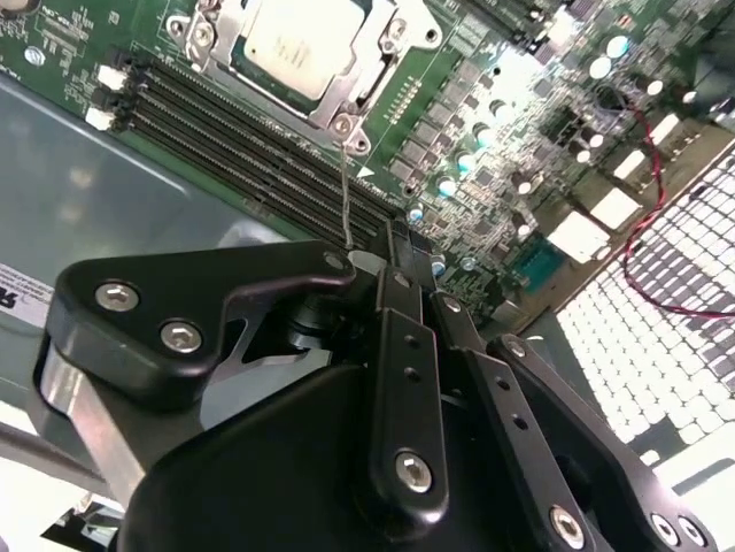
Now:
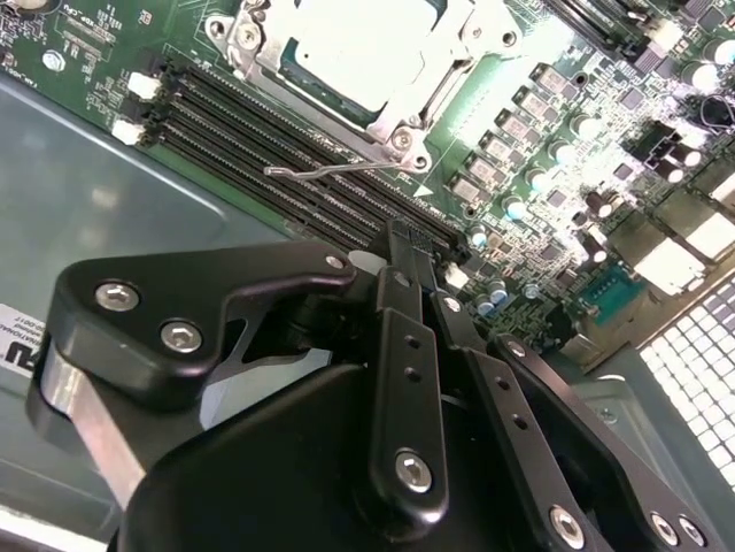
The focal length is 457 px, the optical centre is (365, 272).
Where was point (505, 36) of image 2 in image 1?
[429, 33]
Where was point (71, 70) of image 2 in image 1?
[50, 64]
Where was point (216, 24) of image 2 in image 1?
[176, 23]
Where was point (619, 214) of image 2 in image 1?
[541, 192]
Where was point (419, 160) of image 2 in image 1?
[360, 144]
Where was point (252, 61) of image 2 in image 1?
[207, 56]
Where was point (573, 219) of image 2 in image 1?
[501, 196]
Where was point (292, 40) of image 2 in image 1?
[240, 37]
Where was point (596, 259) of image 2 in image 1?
[520, 232]
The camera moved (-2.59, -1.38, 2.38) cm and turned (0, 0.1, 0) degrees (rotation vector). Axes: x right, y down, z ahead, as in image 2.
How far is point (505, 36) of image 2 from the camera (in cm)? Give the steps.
In image 1: (429, 33)
Lens distortion: small
With the camera's turn undone = (429, 33) rotated by (0, -0.1, 0) degrees = (428, 33)
Disparity in x = 428 - 505 = -77 px
Pixels from centre = 428 - 365 = 63 px
Depth = (focal length * move right - pixels from centre * move ahead) / disparity = (457 * (-2.59) - 63 * 2.38) / (-77) = (-1183.63 - 149.94) / (-77) = -1333.57 / (-77) = 17.3 cm
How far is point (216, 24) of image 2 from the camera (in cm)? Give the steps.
In image 1: (176, 23)
Lens distortion: small
With the camera's turn undone = (176, 23) rotated by (0, -0.1, 0) degrees = (175, 23)
Disparity in x = 175 - 216 = -41 px
Pixels from centre = 175 - 365 = -190 px
Depth = (focal length * move right - pixels from centre * move ahead) / disparity = (457 * (-2.59) - (-190) * 2.38) / (-41) = (-1183.63 - (-452.2)) / (-41) = -731.43 / (-41) = 17.8 cm
